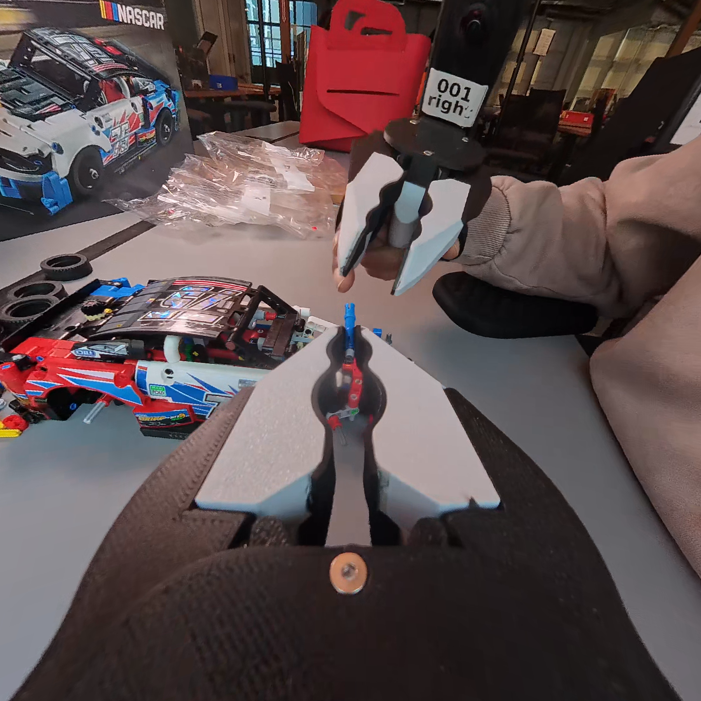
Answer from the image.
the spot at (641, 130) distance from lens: 852 millimetres.
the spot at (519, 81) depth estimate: 5090 millimetres.
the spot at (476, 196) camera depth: 202 millimetres.
